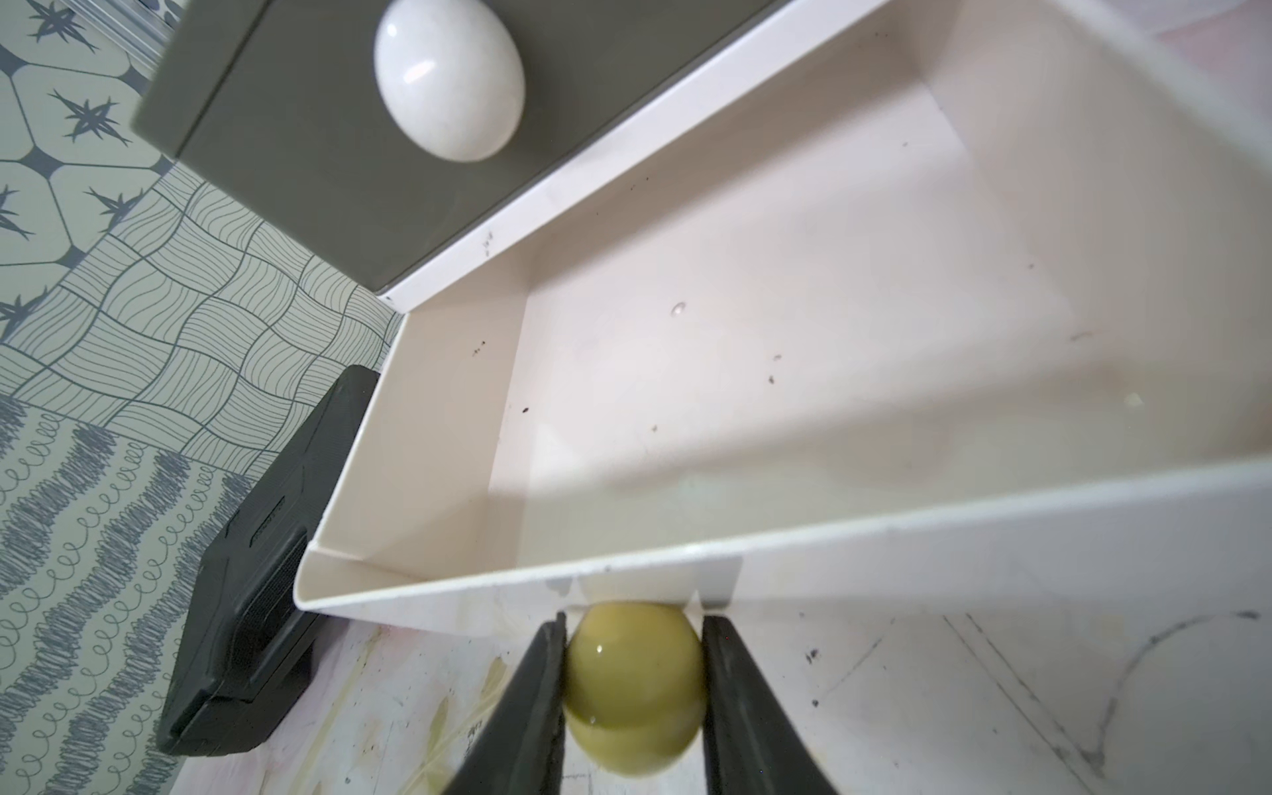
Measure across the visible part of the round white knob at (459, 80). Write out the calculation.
Real span: about 2.9 cm
Endpoints: (376, 80), (524, 80)
Apparent span = 524 - 376 = 148 px
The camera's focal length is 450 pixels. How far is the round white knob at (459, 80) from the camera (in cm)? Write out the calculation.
Distance = focal length * real span / apparent span = 450 * 2.9 / 148 = 8.8 cm
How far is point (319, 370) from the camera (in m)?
0.547
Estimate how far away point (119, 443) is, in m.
0.411
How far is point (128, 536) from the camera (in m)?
0.410
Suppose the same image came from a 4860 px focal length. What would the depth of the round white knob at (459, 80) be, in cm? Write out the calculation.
Distance = focal length * real span / apparent span = 4860 * 2.9 / 148 = 95.2 cm
